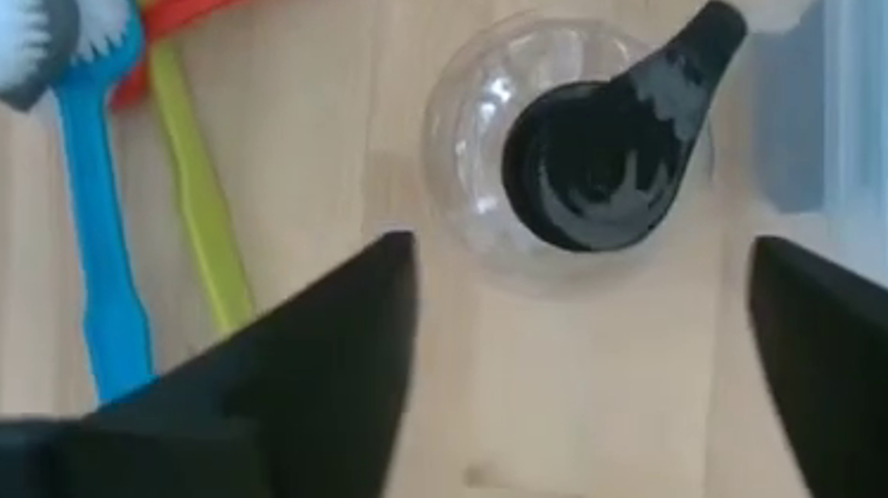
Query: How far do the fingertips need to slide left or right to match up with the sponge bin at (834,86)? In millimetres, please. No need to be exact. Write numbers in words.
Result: Right fifty-six millimetres.
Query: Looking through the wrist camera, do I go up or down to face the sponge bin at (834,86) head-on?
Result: Up.
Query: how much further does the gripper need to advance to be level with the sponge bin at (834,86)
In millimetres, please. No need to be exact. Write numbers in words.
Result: Fifty-nine millimetres.
